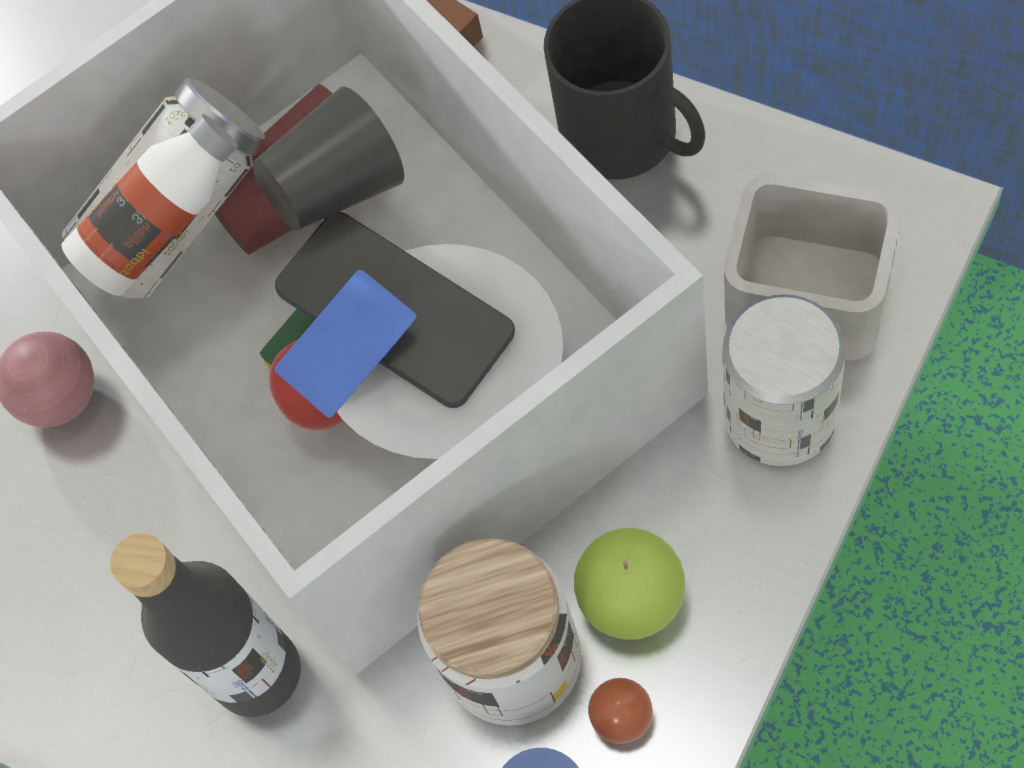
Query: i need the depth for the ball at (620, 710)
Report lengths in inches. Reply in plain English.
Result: Depth: 38.9 in.
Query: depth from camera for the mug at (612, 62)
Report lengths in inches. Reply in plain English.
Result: Roughly 47.1 in.
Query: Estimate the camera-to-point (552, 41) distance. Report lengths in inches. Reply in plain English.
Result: That's 44.4 in.
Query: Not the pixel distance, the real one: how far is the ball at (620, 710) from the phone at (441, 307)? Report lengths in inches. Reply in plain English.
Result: Somewhere around 11.1 in.
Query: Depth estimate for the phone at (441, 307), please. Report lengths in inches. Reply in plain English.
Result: About 42.0 in from the camera.
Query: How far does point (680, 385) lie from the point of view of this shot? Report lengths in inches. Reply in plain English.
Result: That's 41.8 in.
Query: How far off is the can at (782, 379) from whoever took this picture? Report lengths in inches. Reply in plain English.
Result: It's about 38.9 in away.
